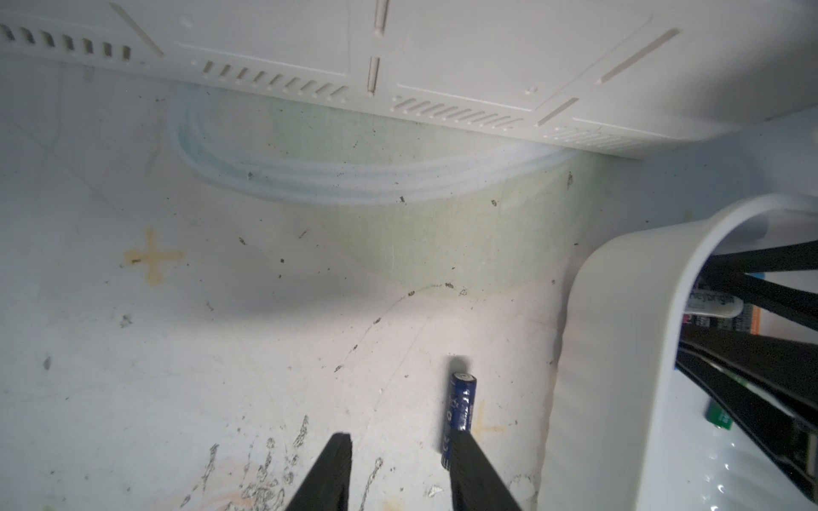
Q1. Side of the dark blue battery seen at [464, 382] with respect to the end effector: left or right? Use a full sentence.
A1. With the gripper as reference, the dark blue battery seen at [464, 382] sits to the right.

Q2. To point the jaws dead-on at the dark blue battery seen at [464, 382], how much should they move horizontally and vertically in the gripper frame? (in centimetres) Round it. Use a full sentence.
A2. The sideways and vertical offset from the gripper's axis to the dark blue battery seen at [464, 382] is 3 cm to the right and 3 cm down.

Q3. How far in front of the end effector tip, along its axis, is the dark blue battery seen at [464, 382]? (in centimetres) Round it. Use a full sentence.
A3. For the fingertips to be even with the dark blue battery seen at [464, 382], the arm must advance 5 cm.

